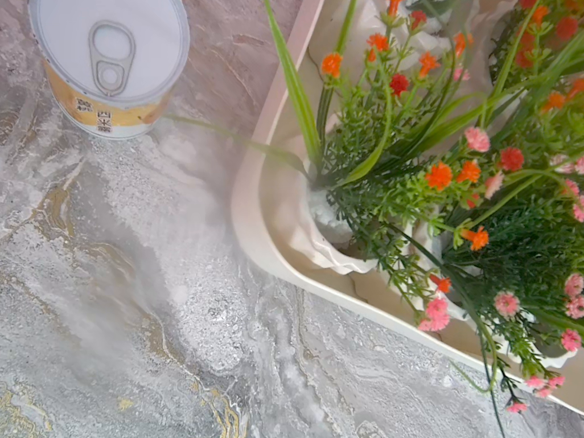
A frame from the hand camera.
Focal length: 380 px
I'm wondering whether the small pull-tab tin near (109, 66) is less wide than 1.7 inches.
Yes.
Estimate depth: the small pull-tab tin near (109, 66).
The small pull-tab tin near (109, 66) sits about 7.5 inches away.
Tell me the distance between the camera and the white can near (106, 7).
Looks like 7.4 inches.
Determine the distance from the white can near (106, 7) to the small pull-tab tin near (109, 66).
Looks like 1.1 inches.
